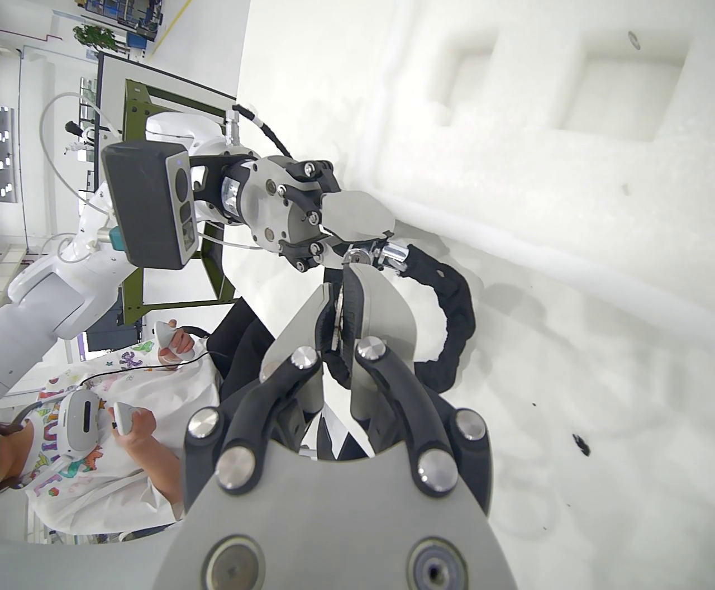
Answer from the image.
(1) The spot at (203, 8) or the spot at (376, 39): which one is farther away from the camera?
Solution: the spot at (203, 8)
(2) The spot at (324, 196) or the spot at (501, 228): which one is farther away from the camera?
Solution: the spot at (324, 196)
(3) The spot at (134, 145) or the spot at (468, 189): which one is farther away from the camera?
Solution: the spot at (468, 189)
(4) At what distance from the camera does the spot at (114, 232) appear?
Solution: 15.4 cm
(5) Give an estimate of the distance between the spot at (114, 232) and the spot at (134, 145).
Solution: 5.7 cm
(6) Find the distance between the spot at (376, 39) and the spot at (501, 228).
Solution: 24.4 cm
